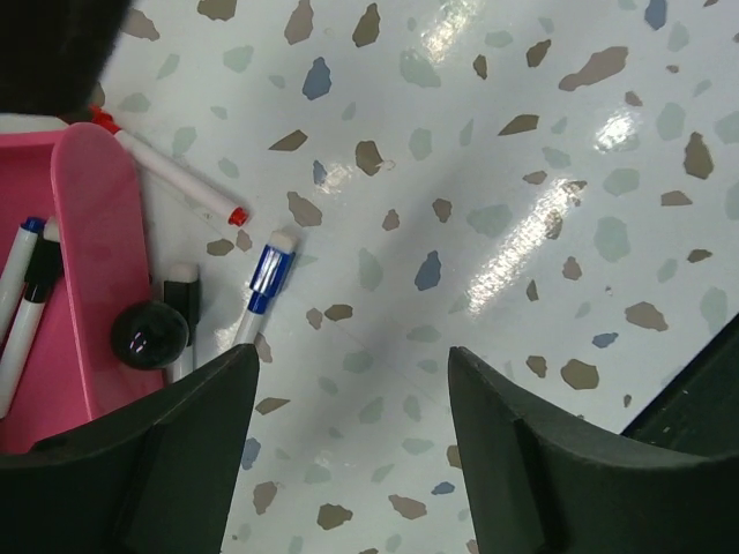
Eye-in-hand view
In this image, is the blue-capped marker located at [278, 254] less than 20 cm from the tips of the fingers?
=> yep
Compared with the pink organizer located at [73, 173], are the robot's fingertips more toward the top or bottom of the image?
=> bottom
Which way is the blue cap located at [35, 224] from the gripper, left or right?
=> left
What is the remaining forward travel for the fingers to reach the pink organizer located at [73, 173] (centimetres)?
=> 6.4
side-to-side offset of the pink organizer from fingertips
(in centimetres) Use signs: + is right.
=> -10.7
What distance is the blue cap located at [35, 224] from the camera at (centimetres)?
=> 20.4
